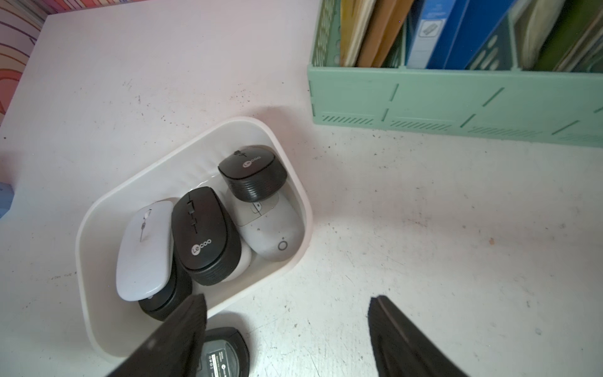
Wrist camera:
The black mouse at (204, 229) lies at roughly 21.2 cm from the camera.
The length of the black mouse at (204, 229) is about 9.9 cm.
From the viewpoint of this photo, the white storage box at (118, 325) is 22.4 cm away.
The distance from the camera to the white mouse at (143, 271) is 22.5 cm.
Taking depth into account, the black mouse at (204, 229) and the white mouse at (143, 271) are 8.4 cm apart.
